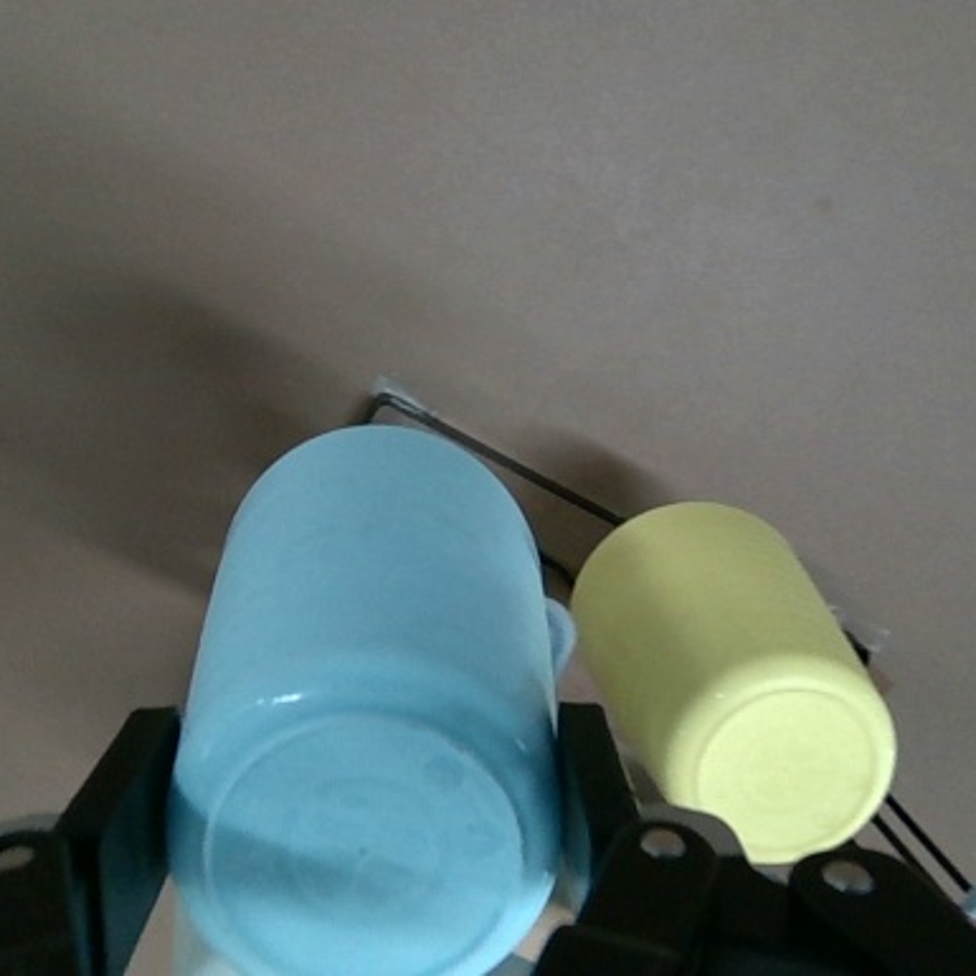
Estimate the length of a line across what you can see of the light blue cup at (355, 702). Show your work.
Actual size ≈ 5.3 cm
Edge pixels: (190, 695), (553, 711)
Size in pixels = √((553 − 190)² + (711 − 695)²) = 363 px
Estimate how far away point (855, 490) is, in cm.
39.5
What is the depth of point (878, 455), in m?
0.393
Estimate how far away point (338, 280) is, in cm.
36.4
